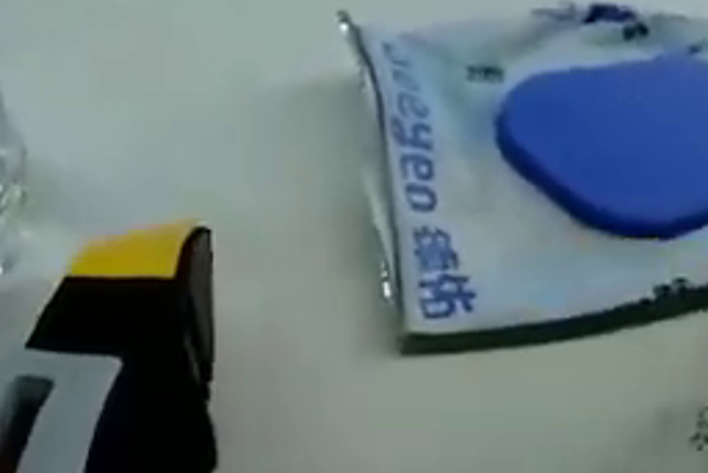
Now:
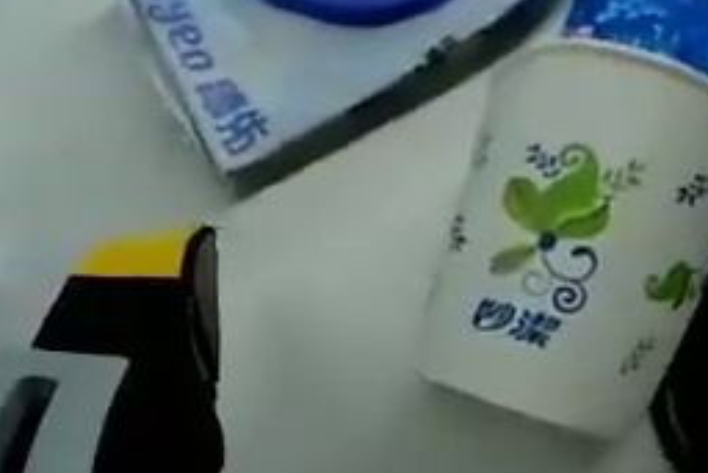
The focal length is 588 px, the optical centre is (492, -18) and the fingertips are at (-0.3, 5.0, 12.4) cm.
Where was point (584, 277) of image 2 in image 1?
out of view
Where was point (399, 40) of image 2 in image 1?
[629, 260]
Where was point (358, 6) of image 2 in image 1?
[599, 207]
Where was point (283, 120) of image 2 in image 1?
[490, 302]
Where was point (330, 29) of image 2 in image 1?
[564, 218]
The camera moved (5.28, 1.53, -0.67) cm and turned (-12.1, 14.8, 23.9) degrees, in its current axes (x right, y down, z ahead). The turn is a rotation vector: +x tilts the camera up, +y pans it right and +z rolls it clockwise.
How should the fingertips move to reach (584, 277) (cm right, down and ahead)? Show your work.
Match in image 1: out of view, so can't triangulate
Depth by eye ≈ 9.9 cm
Right of the camera ≈ 1.7 cm
Down from the camera ≈ 5.5 cm
Offset = (right, down, depth) − fingertips = (1.7, 5.5, 9.9) − (-0.3, 5.0, 12.4) = (2.0, 0.5, -2.5) cm
If I closed now, would that point be between the fingertips? maybe
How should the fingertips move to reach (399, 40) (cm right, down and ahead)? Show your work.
Match in image 1: (629, 260)
Lens distortion: too large to triangulate
Depth by eye ≈ 19.3 cm
Right of the camera = (x − centre x) × depth ÷ focal length = (399 − 492) × 19.3 ÷ 588 = -3.1 cm
Down from the camera = (y − centre y) × depth ÷ focal length = (40 − (-18)) × 19.3 ÷ 588 = 1.9 cm
Offset = (right, down, depth) − fingertips = (-3.1, 1.9, 19.3) − (-0.3, 5.0, 12.4) = (-2.8, -3.1, 6.9) cm
If I closed now, would that point be between the fingertips? no
